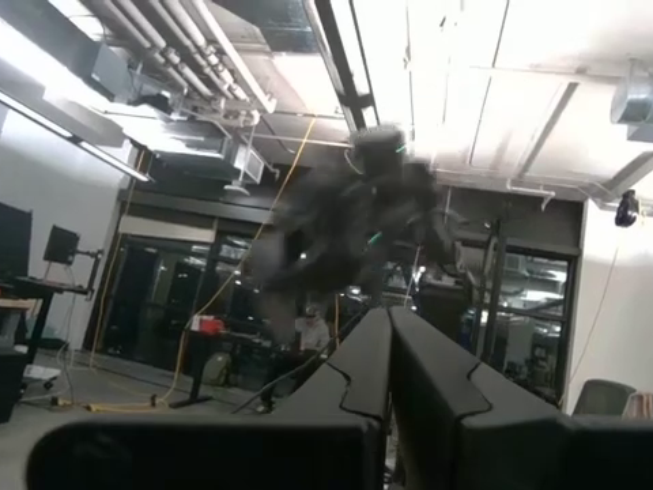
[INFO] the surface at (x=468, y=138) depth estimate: 4.01 meters
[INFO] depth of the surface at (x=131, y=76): 3.90 meters
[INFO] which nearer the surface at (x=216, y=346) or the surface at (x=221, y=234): the surface at (x=216, y=346)
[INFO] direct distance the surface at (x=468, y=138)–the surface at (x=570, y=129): 0.85 meters
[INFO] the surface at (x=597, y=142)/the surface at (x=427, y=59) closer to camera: the surface at (x=427, y=59)
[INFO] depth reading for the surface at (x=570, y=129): 3.61 meters
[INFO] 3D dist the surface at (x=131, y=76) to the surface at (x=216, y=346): 2.67 meters
